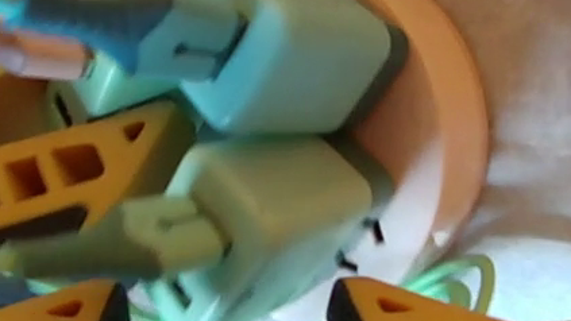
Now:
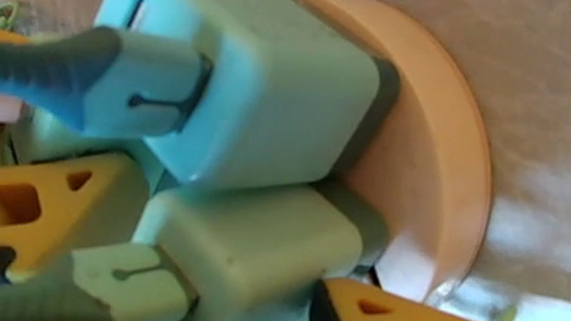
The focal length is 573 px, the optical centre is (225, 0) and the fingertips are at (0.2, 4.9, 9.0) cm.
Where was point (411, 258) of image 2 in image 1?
[413, 208]
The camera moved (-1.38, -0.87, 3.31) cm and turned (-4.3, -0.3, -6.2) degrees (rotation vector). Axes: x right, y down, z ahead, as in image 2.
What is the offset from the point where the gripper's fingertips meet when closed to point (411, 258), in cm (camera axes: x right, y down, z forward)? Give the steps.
Same point in image 1: (413, 208)
Lens distortion: too large to triangulate
Depth ~ 10.2 cm
Right of the camera ~ 3.8 cm
Down from the camera ~ 5.2 cm
From the fingertips = (right, down, depth) - fingertips = (3.8, 5.2, 10.2) - (0.2, 4.9, 9.0) = (3.6, 0.3, 1.2) cm
Would the fingertips close on that exact spot? maybe
